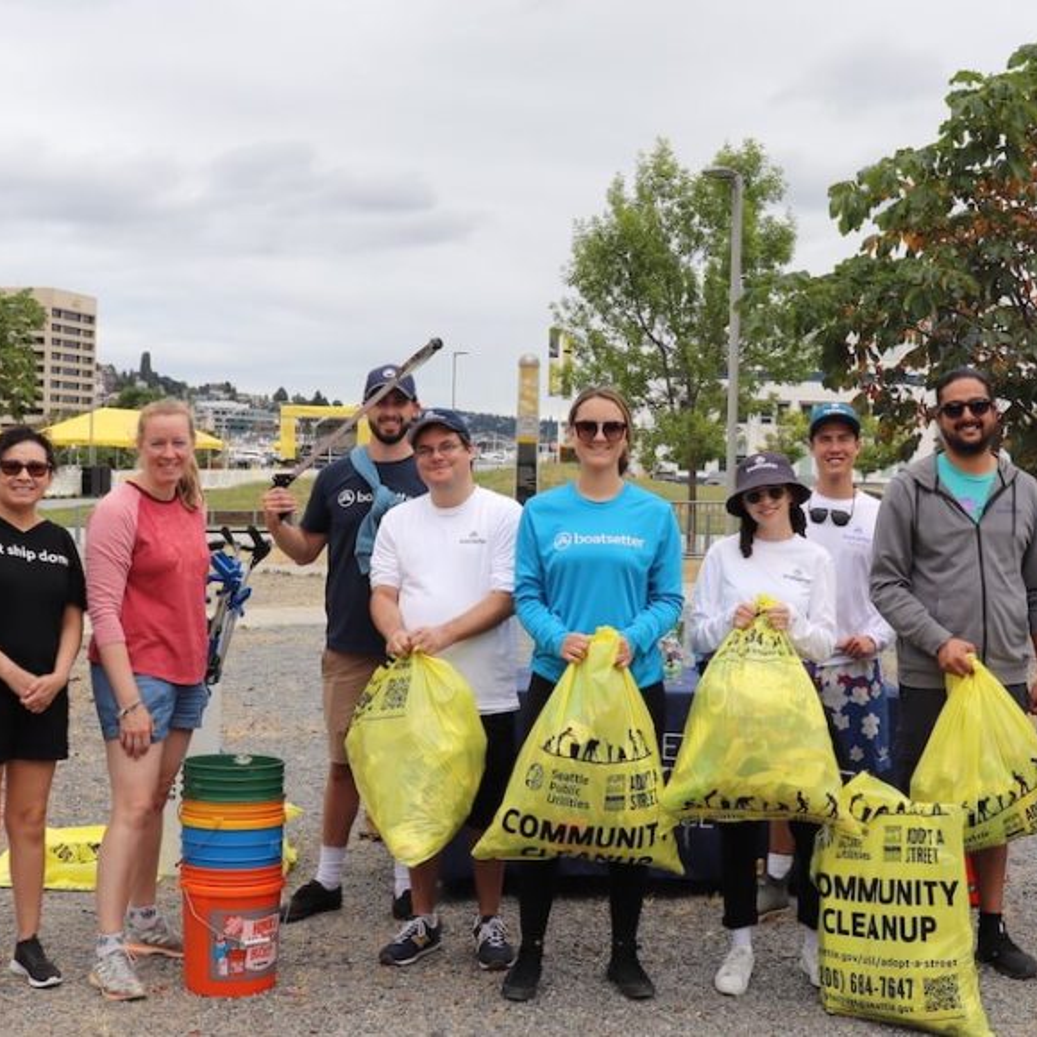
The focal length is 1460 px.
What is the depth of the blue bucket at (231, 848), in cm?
421.1
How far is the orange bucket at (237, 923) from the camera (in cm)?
420.7
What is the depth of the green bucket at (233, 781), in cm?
425.4
